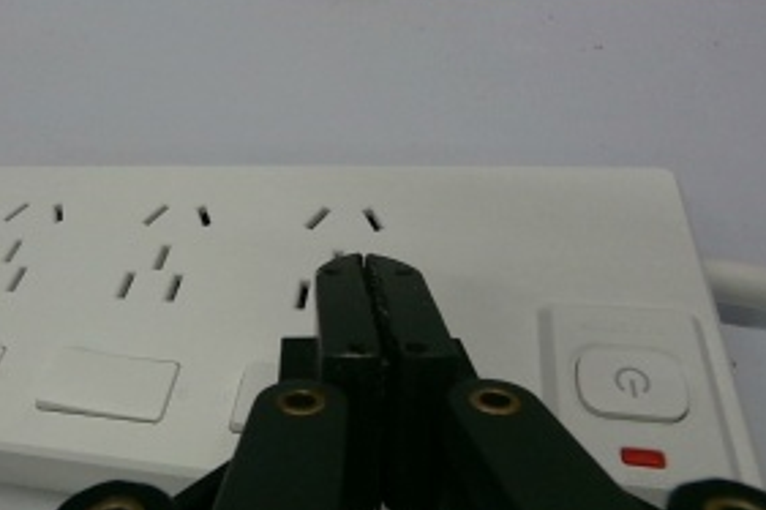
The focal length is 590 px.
If the power strip and the power button seen at (633, 383) were packed in a box in reverse order from how the photo shows them, which side would the power button seen at (633, 383) be on, left or right? -> left
To set a cup at the far left of the pair in the image, next to which object should it go, the power strip or the power button seen at (633, 383)? -> the power strip
